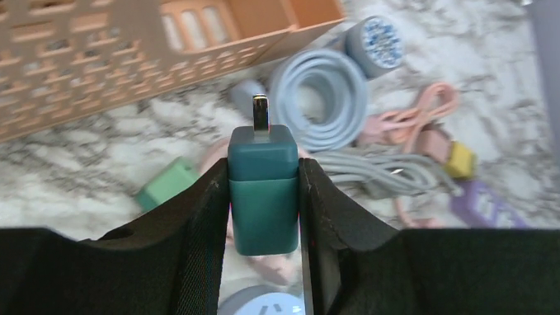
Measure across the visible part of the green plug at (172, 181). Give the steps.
Physical span ≈ 5.0 cm
Edge pixels: (142, 207), (192, 164)
Span in the image = √((192 − 142)² + (207 − 164)²) = 66 px
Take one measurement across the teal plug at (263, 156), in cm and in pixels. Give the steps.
Physical span ≈ 6.3 cm
Edge pixels: (263, 96), (263, 255)
Span in the image = 255 − 96 = 159 px
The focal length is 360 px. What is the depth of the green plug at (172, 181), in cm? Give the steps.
Distance from the camera = focal length × physical span / span in the image = 360 × 5.0 / 66 = 27.3 cm
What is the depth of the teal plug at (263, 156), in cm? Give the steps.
Distance from the camera = focal length × physical span / span in the image = 360 × 6.3 / 159 = 14.3 cm
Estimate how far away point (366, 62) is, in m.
0.38
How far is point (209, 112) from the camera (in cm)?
34.3
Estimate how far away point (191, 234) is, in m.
0.08
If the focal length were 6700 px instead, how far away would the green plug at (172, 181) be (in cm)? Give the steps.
Distance from the camera = focal length × physical span / span in the image = 6700 × 5.0 / 66 = 507.6 cm
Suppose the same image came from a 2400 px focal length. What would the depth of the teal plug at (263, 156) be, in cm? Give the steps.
Distance from the camera = focal length × physical span / span in the image = 2400 × 6.3 / 159 = 95.1 cm
